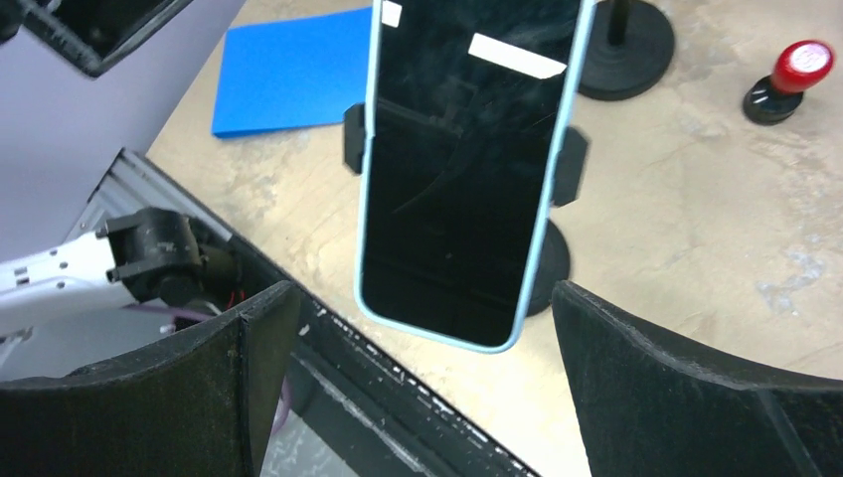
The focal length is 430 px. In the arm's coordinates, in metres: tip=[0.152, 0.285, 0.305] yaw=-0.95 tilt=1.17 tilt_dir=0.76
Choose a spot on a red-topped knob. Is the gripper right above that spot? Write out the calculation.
Red-topped knob: at (806, 59)
Going straight down, the gripper lands at: (451, 300)
Error right in the image ≈ 0.233 m
Error up in the image ≈ 0.195 m
Image right, in the arm's axes = (cos(yaw), sin(yaw)) = (cos(-0.95), sin(-0.95)) = (0.582, -0.813)
Image up, in the arm's axes = (-sin(yaw), cos(yaw)) = (0.813, 0.582)
Move = error right × image right + error up × image up = 0.233 × (0.582, -0.813) + 0.195 × (0.813, 0.582) = (0.294, -0.076) m
Target = tip + move = (0.152, 0.285) + (0.294, -0.076) = (0.446, 0.209) m
Distance to move = √(0.294² + (-0.076)²) = 0.304 m
Lined up (within 0.02 m)? 0.304 ≥ 0.02, so no
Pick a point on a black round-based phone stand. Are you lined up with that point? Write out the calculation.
Black round-based phone stand: at (633, 37)
Going straight down, the gripper lands at: (451, 300)
Error right in the image ≈ 0.128 m
Error up in the image ≈ 0.285 m
Image right, in the arm's axes = (cos(yaw), sin(yaw)) = (cos(-0.95), sin(-0.95)) = (0.582, -0.813)
Image up, in the arm's axes = (-sin(yaw), cos(yaw)) = (0.813, 0.582)
Move = error right × image right + error up × image up = 0.128 × (0.582, -0.813) + 0.285 × (0.813, 0.582) = (0.306, 0.062) m
Target = tip + move = (0.152, 0.285) + (0.306, 0.062) = (0.458, 0.347) m
Distance to move = √(0.306² + 0.062²) = 0.312 m
Lined up (within 0.02 m)? 0.312 ≥ 0.02, so no
